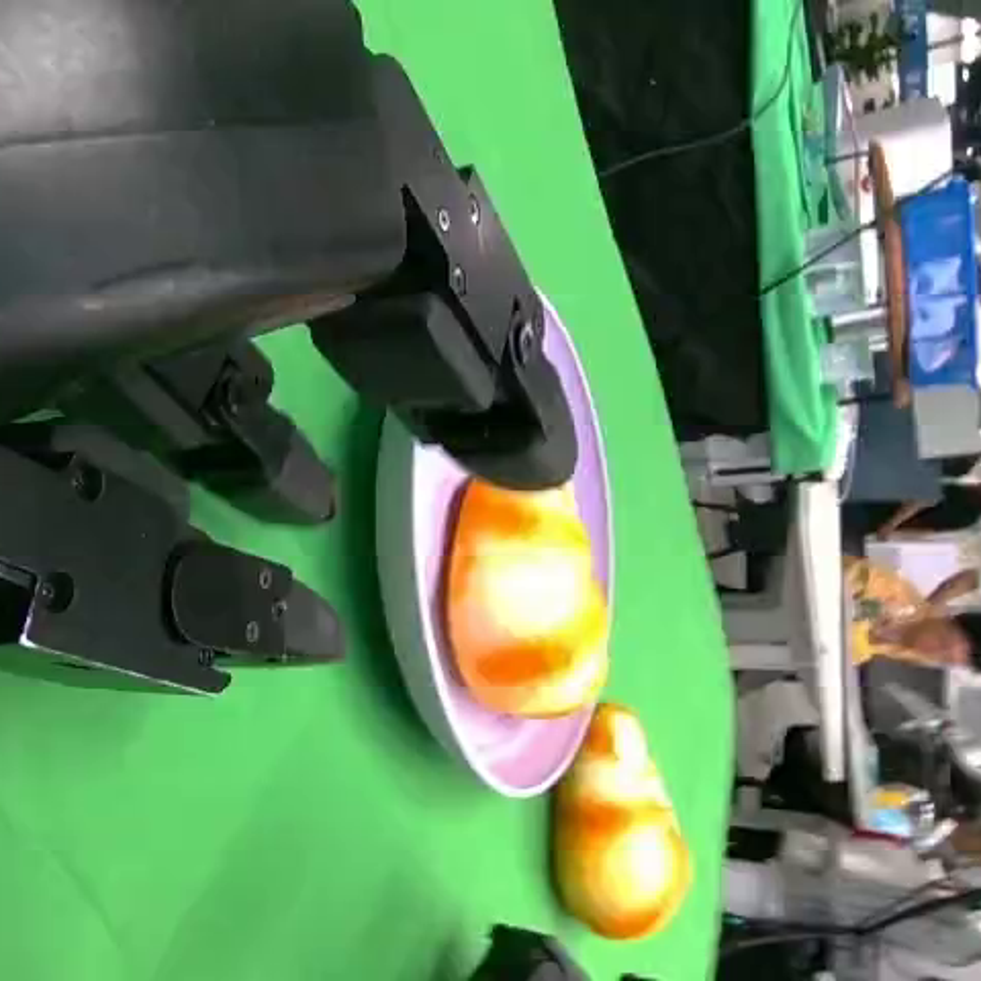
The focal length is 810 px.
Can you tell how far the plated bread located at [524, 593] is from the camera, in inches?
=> The plated bread located at [524, 593] is at a depth of 10.7 in.
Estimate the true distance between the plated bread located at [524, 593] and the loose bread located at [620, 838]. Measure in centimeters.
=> The distance of the plated bread located at [524, 593] from the loose bread located at [620, 838] is about 14.7 cm.
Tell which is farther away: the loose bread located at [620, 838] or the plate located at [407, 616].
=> Measured from the camera, the farther of the loose bread located at [620, 838] and the plate located at [407, 616] is the loose bread.
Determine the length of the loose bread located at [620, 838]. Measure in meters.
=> The physical length of the loose bread located at [620, 838] comes to roughly 0.100 m.
